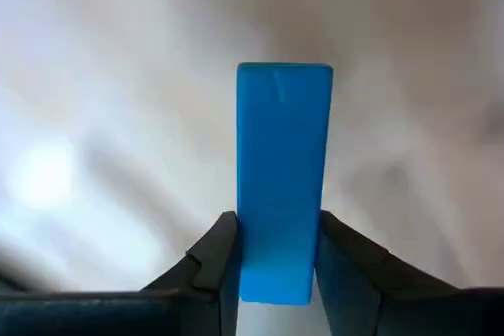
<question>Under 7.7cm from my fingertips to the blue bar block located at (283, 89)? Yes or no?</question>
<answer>yes</answer>
